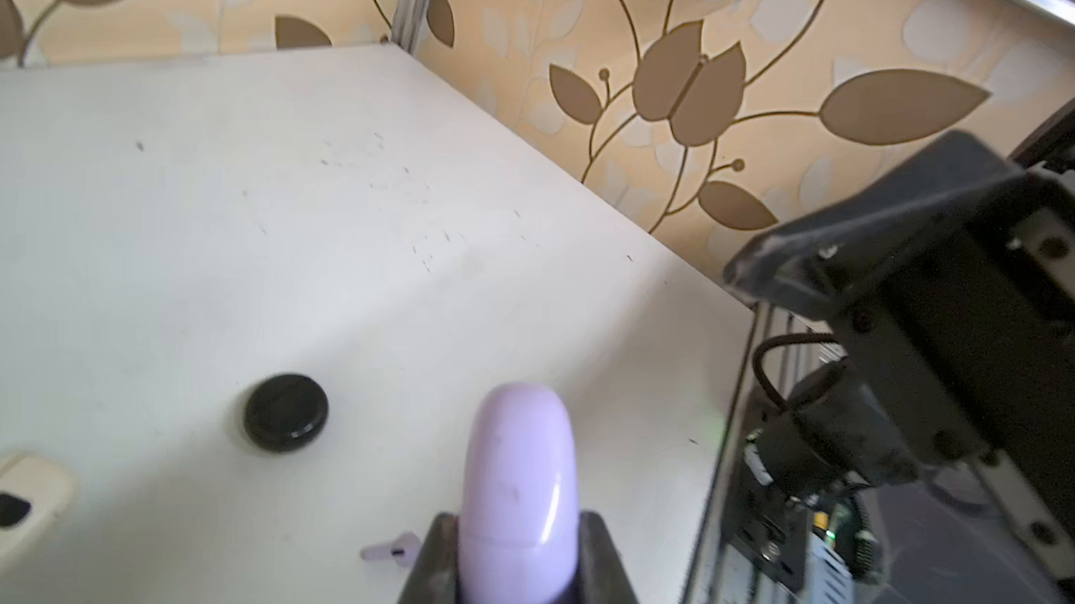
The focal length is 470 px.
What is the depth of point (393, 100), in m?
0.666
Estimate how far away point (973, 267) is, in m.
0.142
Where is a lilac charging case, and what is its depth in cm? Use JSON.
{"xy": [521, 503], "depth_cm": 7.6}
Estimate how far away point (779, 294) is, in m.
0.131
